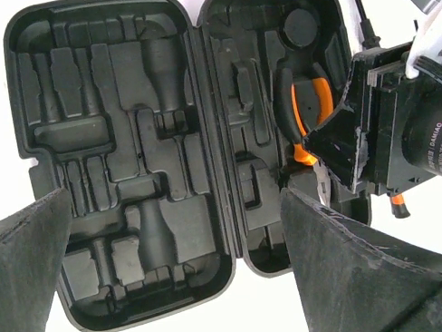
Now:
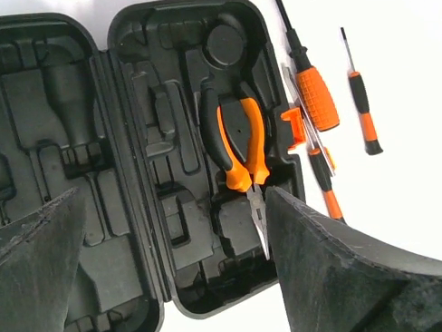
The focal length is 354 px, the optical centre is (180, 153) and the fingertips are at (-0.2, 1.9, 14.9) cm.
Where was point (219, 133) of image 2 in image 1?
[291, 108]
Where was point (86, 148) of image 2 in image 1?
[173, 115]
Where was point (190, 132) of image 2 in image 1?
[264, 107]
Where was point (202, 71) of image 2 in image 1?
[278, 51]
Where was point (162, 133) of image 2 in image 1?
[242, 105]
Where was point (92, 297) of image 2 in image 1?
[172, 249]
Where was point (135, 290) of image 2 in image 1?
[209, 246]
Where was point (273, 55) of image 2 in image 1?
[345, 39]
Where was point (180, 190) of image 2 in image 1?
[253, 159]
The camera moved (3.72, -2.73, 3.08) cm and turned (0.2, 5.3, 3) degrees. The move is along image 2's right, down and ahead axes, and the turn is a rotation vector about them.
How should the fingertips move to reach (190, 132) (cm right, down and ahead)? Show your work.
Same point in image 1: (264, 107)
Lens distortion: small
With the camera's turn undone = (264, 107) rotated by (-0.2, -5.3, -3) degrees = (228, 106)
Parallax in x = 228 - 190 = 38 px
Pixels from centre = 228 - 180 = 48 px
Depth = (focal length * move right - pixels from centre * move ahead) / parallax = (354 * 3.72 - 48 * 3.08) / 38 = (1316.88 - 147.84) / 38 = 1169.04 / 38 = 30.8 cm
Right of the camera = (x - centre x) * depth / focal length = (190 - 180) * 30.8 / 354 = 0.9 cm
Down from the camera = (y - centre y) * depth / focal length = (132 - 153) * 30.8 / 354 = -1.8 cm
From the fingertips = (right, down, depth) - fingertips = (0.9, -1.8, 30.8) - (-0.2, 1.9, 14.9) = (1.1, -3.7, 15.9) cm
If I closed now, would that point be between the fingertips? no
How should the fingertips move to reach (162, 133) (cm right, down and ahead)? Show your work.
Same point in image 1: (242, 105)
Lens distortion: small
With the camera's turn undone = (242, 105) rotated by (-0.2, -5.3, -3) degrees = (206, 105)
Parallax in x = 206 - 162 = 44 px
Pixels from centre = 206 - 180 = 26 px
Depth = (focal length * move right - pixels from centre * move ahead) / parallax = (354 * 3.72 - 26 * 3.08) / 44 = (1316.88 - 80.08) / 44 = 1236.8 / 44 = 28.1 cm
Right of the camera = (x - centre x) * depth / focal length = (162 - 180) * 28.1 / 354 = -1.4 cm
Down from the camera = (y - centre y) * depth / focal length = (133 - 153) * 28.1 / 354 = -1.6 cm
From the fingertips = (right, down, depth) - fingertips = (-1.4, -1.6, 28.1) - (-0.2, 1.9, 14.9) = (-1.2, -3.5, 13.2) cm
If I closed now, would that point be between the fingertips? no
